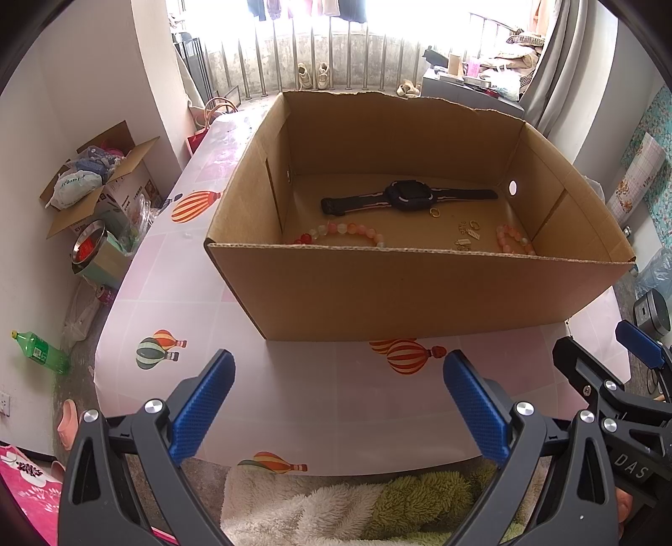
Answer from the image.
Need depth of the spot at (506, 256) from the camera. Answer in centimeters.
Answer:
10.3
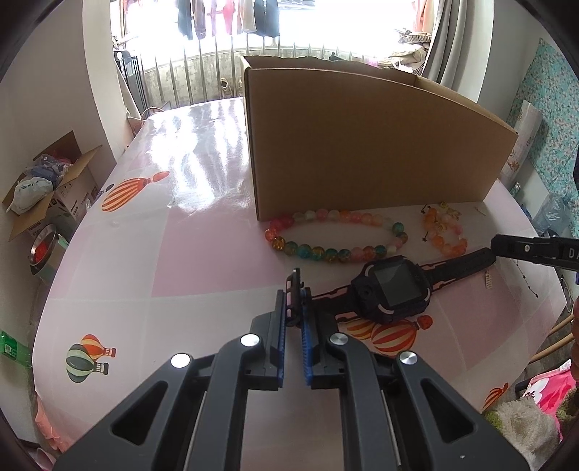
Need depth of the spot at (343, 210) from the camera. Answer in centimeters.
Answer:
16.8
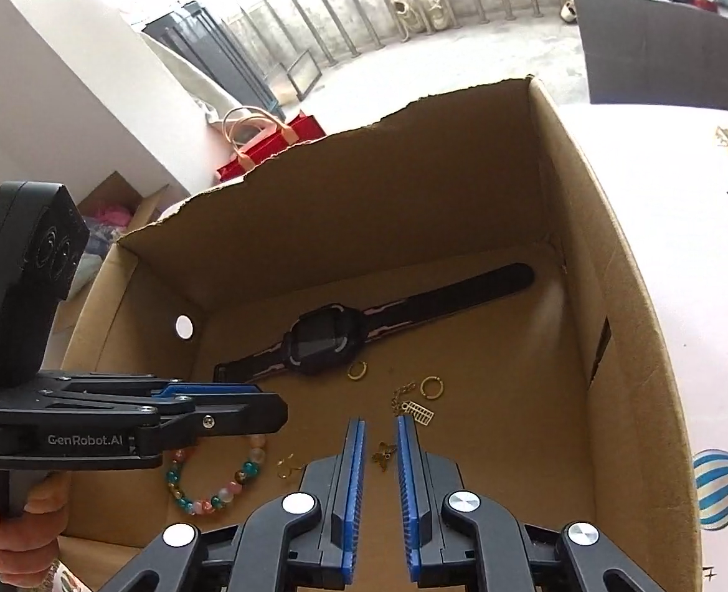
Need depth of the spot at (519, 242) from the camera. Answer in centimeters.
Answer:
21.2
